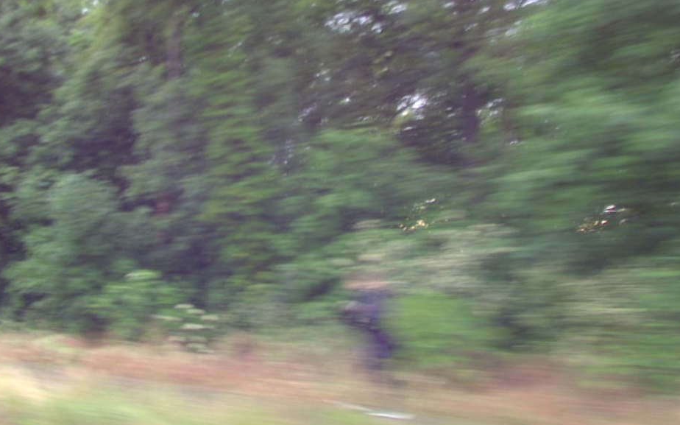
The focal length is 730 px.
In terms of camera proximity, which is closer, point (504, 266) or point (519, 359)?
point (519, 359)

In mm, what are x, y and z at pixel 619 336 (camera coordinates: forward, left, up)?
(8992, -3135, -1391)

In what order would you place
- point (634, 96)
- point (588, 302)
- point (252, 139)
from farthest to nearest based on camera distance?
point (252, 139), point (634, 96), point (588, 302)

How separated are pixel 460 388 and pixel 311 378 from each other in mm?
2081

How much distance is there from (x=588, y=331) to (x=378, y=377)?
3.58m

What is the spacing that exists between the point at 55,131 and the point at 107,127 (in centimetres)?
484

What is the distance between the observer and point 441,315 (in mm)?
10189

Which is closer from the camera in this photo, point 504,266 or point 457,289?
point 457,289

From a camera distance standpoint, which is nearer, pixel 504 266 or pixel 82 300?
pixel 504 266

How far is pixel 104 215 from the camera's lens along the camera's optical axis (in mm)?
15996

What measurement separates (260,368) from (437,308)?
2.92 m

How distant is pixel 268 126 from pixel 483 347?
28.4 feet

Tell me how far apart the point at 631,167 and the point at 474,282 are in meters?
3.18

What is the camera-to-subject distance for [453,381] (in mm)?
10270

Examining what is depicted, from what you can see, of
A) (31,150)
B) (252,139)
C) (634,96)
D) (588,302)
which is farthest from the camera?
(31,150)

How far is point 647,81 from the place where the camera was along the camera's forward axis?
38.3ft

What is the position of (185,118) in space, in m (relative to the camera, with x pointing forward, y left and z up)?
(16.47, 3.52, 2.09)

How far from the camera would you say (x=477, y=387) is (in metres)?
10.2

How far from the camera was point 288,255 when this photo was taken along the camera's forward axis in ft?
49.4

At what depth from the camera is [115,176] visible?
71.1 ft

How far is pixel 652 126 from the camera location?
10519mm

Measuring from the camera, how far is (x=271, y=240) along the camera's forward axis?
1522cm

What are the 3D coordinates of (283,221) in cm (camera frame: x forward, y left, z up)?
(1716, 134, -20)
